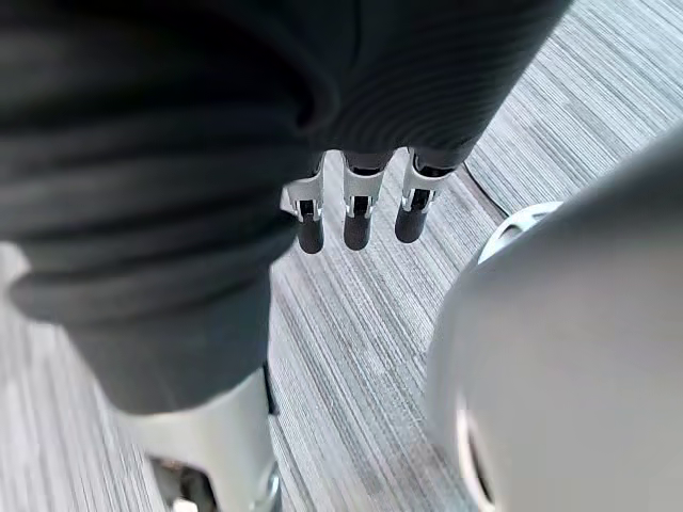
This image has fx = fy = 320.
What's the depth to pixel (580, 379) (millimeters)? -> 111
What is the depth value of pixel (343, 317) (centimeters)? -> 56.1
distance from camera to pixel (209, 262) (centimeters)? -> 5.3
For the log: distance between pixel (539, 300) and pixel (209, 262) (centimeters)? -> 12.0
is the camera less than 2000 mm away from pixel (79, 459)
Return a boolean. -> true
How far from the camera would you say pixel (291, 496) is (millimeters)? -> 538
